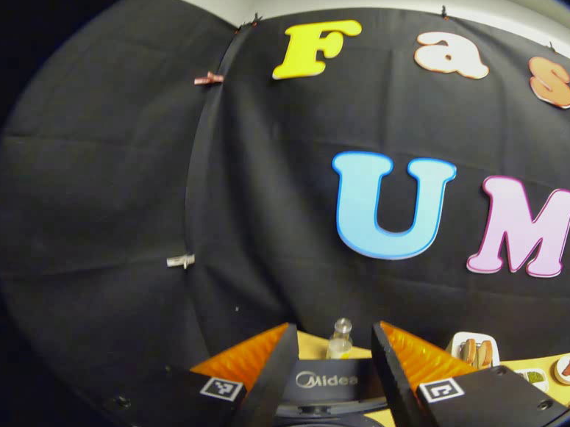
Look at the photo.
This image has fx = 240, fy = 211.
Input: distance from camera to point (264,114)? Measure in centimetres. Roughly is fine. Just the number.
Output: 74
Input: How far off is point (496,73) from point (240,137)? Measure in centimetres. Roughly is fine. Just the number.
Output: 88
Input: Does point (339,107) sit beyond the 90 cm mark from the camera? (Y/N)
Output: N
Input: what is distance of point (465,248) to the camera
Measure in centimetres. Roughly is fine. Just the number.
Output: 48
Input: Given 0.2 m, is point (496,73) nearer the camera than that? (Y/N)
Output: N
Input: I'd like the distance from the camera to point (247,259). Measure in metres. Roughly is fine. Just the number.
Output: 0.78
